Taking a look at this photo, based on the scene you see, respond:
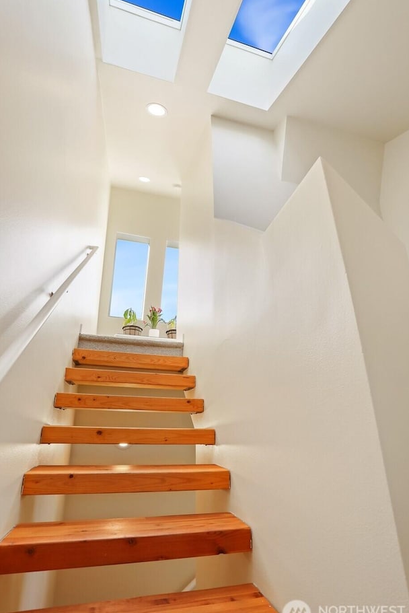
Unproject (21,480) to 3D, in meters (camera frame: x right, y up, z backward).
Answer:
(-0.72, -0.69, -1.37)

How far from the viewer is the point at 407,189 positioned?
2.56m

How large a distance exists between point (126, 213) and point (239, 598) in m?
4.25

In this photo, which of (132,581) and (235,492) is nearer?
(235,492)

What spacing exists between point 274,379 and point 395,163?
2349mm

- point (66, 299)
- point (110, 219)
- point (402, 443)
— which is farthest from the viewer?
point (110, 219)

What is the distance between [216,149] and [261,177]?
16.6 inches

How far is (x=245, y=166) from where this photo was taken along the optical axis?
2789 mm

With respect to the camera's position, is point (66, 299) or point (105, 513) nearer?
point (66, 299)

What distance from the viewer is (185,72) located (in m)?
2.58

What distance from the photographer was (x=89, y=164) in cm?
265

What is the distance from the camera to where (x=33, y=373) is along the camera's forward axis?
5.07 feet

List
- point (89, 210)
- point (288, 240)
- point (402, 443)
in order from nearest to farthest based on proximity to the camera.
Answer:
1. point (402, 443)
2. point (288, 240)
3. point (89, 210)

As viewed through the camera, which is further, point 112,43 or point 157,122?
point 157,122

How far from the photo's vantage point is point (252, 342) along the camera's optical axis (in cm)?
163

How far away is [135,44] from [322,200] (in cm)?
237

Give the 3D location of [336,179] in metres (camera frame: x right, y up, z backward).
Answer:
(0.42, 0.41, -1.13)

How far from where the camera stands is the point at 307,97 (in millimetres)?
2615

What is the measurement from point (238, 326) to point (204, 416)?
74 cm

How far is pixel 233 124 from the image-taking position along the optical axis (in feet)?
9.59

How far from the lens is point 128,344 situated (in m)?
2.86

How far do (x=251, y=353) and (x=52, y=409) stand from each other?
1171 millimetres

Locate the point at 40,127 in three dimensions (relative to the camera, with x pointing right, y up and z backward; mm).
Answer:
(-643, 699, -1380)
